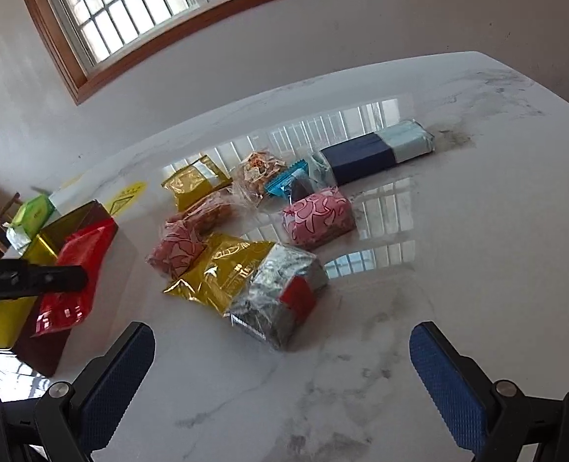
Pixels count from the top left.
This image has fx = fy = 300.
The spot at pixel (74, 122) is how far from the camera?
1210mm
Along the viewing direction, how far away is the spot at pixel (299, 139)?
375mm
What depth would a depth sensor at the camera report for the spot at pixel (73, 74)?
1065mm
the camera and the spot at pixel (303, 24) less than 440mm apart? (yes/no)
no
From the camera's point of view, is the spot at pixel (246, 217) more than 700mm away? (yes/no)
no
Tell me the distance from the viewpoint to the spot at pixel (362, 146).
273mm
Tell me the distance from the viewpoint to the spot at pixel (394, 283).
177mm
